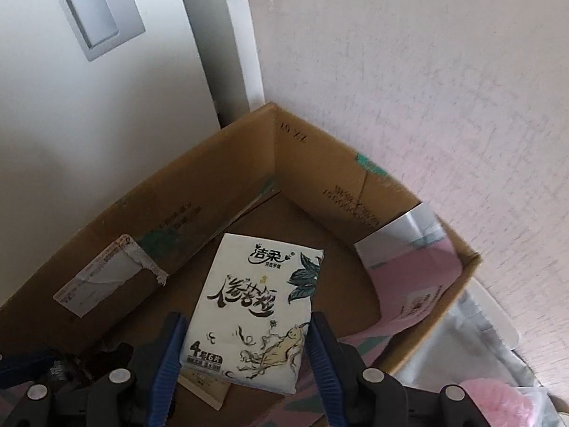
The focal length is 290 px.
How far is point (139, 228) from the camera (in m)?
0.19
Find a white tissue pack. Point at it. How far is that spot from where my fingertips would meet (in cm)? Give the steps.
Where the fingertips would meet: pixel (247, 322), depth ≈ 12.9 cm
White tissue pack: pixel (255, 311), depth ≈ 10.8 cm
Forward = object depth - fingertip depth = 10.8 - 12.9 = -2.1 cm
Right of the fingertips ≈ 0.3 cm
Down from the fingertips ≈ -1.0 cm
Total distance = √(forward² + right² + down²) = √((-2.1)² + 0.3² + (-1.0)²) = 2.3 cm
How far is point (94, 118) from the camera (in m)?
0.21
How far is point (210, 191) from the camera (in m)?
0.22
